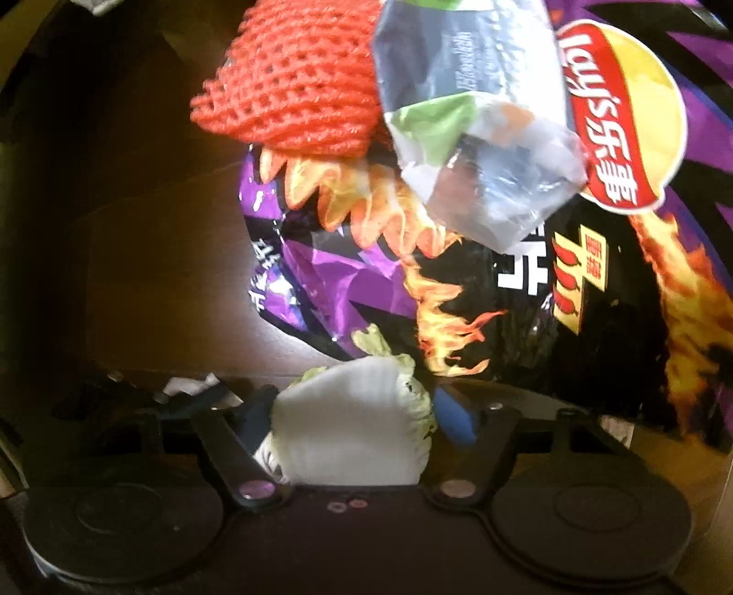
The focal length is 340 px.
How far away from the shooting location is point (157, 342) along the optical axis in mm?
223

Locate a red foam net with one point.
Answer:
[298, 91]

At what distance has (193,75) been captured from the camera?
0.686 feet

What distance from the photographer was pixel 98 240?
0.252 m

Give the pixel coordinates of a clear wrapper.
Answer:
(476, 119)

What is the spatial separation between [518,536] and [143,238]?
0.288 m

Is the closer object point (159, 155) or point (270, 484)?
point (270, 484)

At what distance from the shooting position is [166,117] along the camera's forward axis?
0.715 feet

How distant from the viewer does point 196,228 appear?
214 mm

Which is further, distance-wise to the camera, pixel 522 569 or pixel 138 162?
pixel 138 162

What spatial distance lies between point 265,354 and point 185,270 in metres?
0.088

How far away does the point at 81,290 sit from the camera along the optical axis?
251 millimetres

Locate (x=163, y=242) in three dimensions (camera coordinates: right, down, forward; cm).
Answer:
(-14.5, -4.8, 22.3)

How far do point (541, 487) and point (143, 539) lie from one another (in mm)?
69

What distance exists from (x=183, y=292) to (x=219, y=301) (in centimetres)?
3.5

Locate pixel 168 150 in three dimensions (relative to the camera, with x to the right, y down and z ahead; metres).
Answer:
(-0.147, -0.122, 0.215)

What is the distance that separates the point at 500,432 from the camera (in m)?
0.074

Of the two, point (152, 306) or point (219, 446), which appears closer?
point (219, 446)

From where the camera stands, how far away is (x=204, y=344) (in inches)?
8.20
